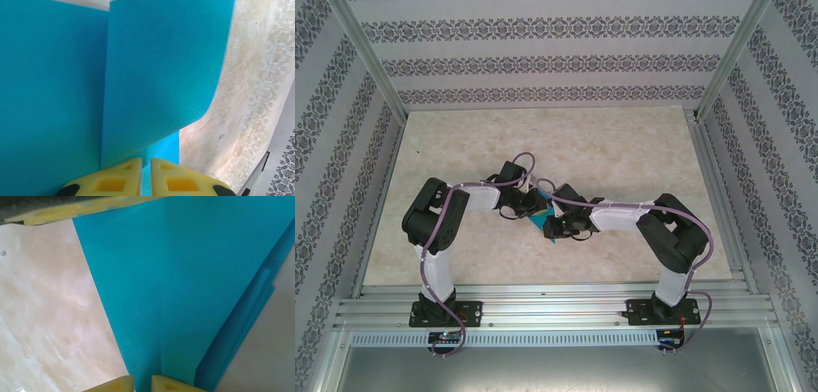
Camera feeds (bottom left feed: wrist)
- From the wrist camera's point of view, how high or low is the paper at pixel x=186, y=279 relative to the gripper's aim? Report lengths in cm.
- 4.5 centimeters up
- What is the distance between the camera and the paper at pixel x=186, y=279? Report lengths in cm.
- about 8.1 centimeters
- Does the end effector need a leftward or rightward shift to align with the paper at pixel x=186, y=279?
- right
